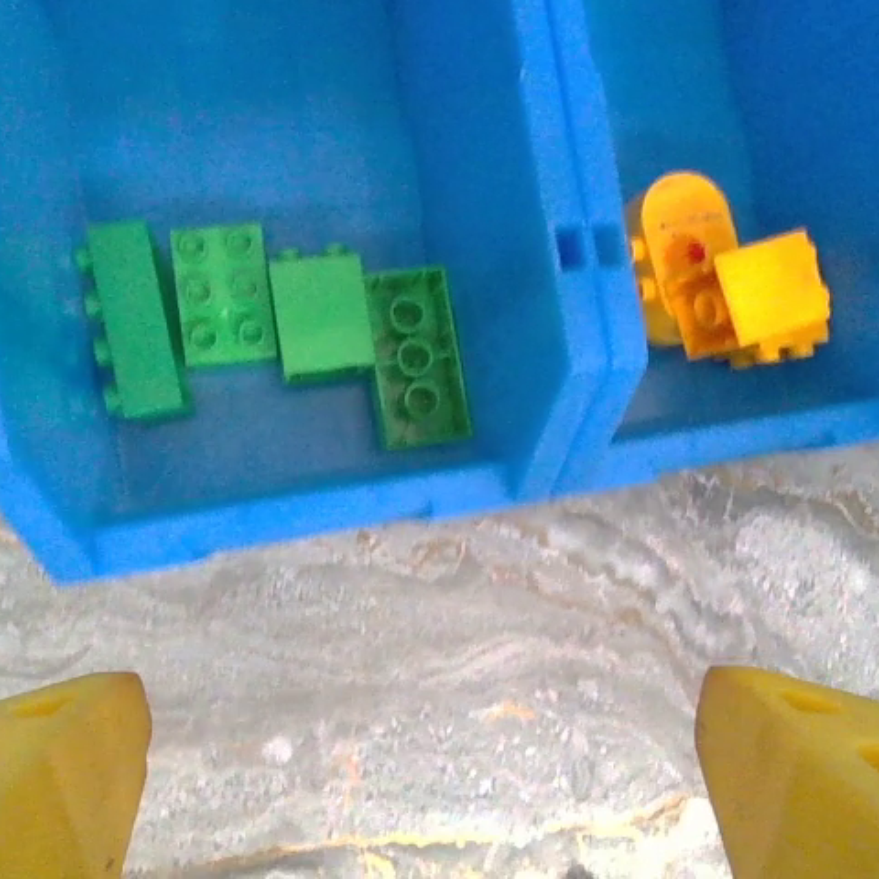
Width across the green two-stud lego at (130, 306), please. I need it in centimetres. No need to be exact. Around 2 centimetres.
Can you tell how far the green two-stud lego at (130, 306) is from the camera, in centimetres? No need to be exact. Around 23 centimetres.
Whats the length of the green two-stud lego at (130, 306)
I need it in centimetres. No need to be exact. Around 7 centimetres.
